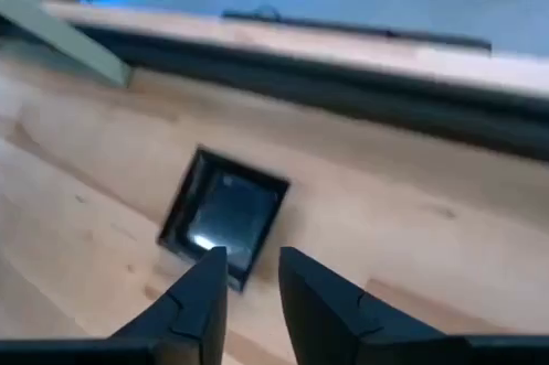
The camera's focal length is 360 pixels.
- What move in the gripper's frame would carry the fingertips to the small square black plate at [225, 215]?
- 0.4 inches left, 0.9 inches down and 3.5 inches forward.
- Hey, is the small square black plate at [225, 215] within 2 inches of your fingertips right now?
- Nope.
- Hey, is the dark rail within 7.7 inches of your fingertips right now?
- Yep.
